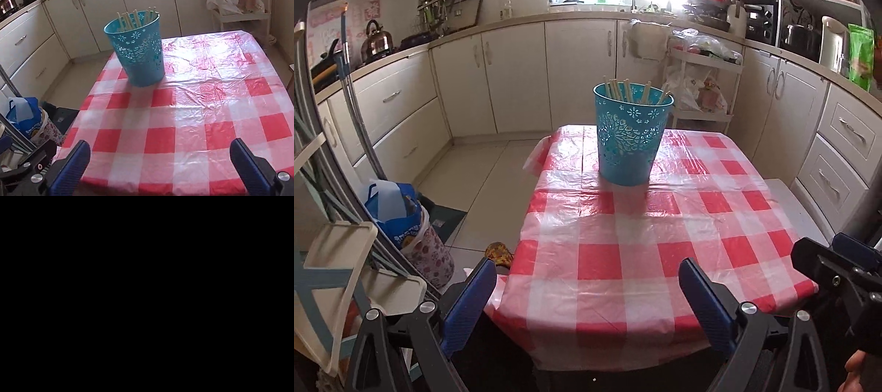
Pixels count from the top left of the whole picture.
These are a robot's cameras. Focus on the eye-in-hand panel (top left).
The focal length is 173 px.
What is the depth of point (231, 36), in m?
0.518
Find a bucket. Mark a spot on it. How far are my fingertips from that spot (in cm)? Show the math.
Where the fingertips would meet: pixel (161, 141), depth ≈ 12.9 cm
Bucket: pixel (138, 52), depth ≈ 35.6 cm
Forward = object depth - fingertip depth = 35.6 - 12.9 = 22.7 cm
Right of the fingertips ≈ -4.7 cm
Down from the fingertips ≈ -12.4 cm
Total distance = sqrt(forward^2 + right^2 + down^2) = sqrt(22.7^2 + (-4.7)^2 + (-12.4)^2) = 26.3 cm
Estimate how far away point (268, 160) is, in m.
0.223
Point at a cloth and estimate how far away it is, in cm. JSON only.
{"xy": [187, 130], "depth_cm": 31.1}
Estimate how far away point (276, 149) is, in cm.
23.2
